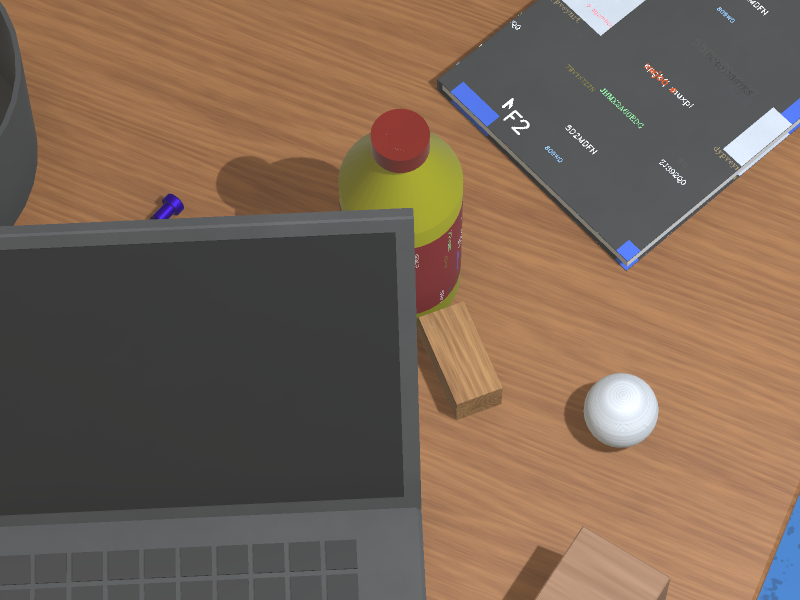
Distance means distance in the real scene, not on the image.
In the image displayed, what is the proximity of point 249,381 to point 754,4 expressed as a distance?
0.404 meters

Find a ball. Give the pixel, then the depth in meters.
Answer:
[621, 410], 1.502 meters

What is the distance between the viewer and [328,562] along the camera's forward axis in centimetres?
149.3

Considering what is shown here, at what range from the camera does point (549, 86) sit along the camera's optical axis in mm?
1617

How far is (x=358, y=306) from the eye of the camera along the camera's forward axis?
55.34 inches

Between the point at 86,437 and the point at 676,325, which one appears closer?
the point at 86,437

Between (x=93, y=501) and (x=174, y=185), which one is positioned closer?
(x=93, y=501)

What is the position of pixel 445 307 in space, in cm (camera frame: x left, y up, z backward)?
(-2.5, -0.4, -156.8)

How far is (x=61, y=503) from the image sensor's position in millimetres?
1493

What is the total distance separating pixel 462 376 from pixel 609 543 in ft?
0.438

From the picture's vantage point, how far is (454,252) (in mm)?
1520

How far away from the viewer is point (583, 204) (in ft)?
5.197

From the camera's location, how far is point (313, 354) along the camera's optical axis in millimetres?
1427

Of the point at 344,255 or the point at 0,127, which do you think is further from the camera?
the point at 0,127

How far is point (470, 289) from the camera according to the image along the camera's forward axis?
62.03 inches

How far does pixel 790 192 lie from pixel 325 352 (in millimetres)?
322

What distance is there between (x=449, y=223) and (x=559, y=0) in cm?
21.9

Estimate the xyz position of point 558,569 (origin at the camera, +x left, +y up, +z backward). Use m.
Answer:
(-0.080, -0.137, -1.449)
